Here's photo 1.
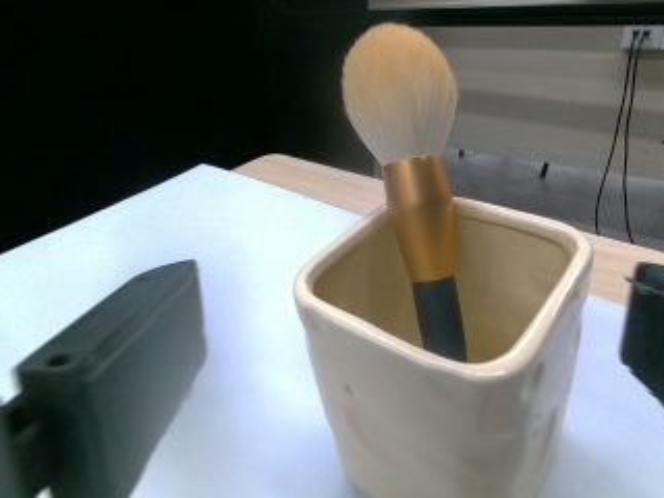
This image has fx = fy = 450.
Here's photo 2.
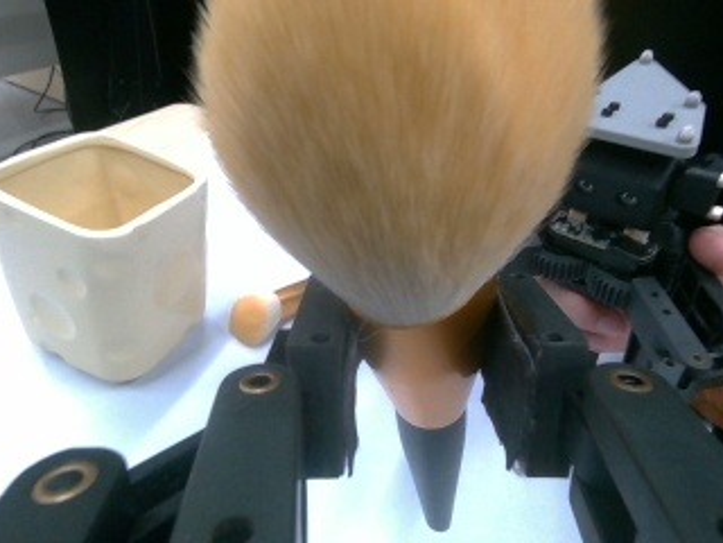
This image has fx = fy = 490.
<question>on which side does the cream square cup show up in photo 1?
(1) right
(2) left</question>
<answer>(1) right</answer>
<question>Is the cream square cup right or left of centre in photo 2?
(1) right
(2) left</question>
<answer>(2) left</answer>
